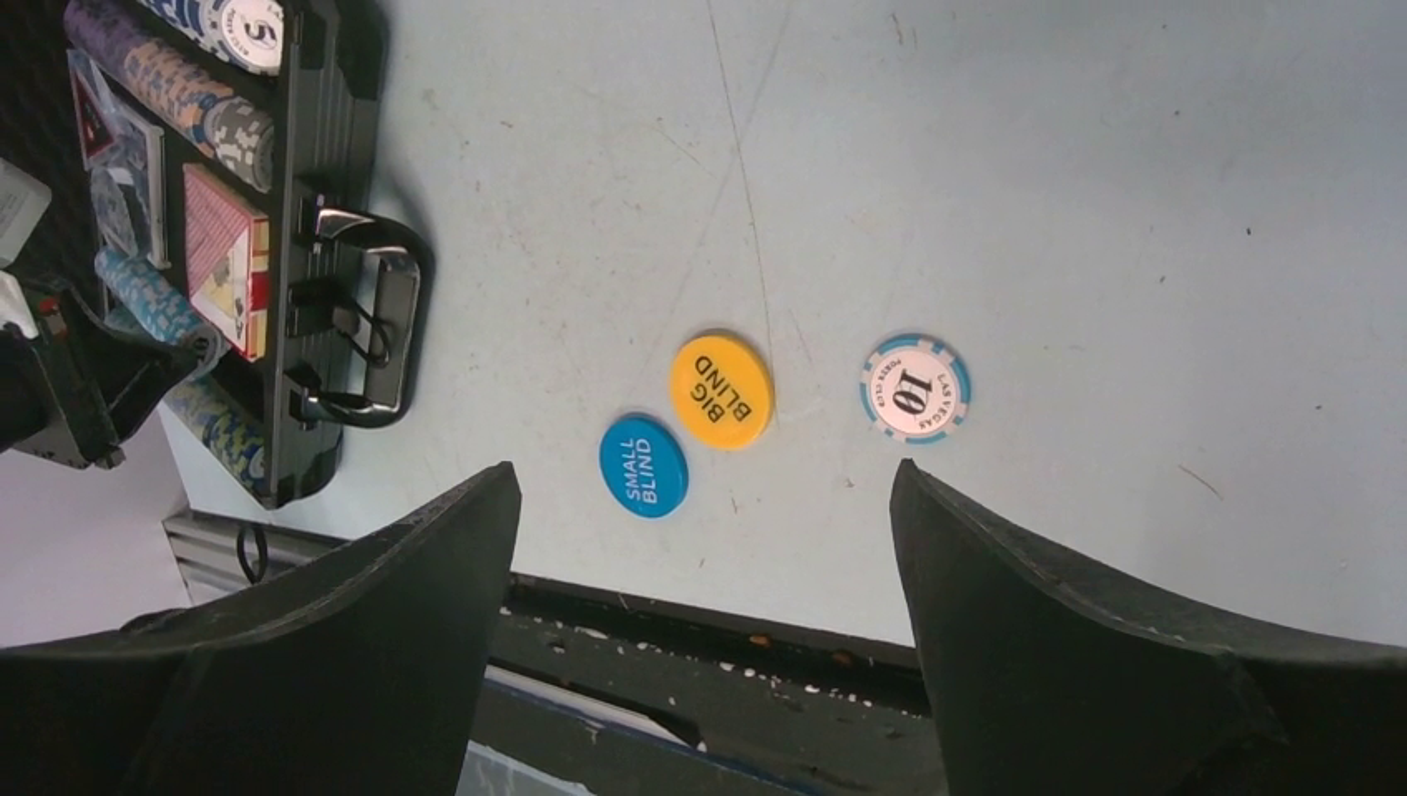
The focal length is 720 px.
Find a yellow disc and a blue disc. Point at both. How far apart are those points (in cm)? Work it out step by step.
Yellow disc: pixel (722, 390), depth ≈ 30.3 cm
Blue disc: pixel (644, 466), depth ≈ 34.1 cm
Offset across the image ≈ 5.1 cm
Depth offset = 34.1 - 30.3 = 3.8 cm
Straight-line distance = √(offset across the image² + depth offset²) = √(5.1² + 3.8²) = 6.4 cm
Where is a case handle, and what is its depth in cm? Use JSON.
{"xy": [374, 340], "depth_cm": 40.3}
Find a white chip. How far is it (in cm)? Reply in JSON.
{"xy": [916, 390], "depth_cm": 26.0}
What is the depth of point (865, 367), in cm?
26.9
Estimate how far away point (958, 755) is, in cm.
10.9
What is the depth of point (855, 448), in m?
0.283
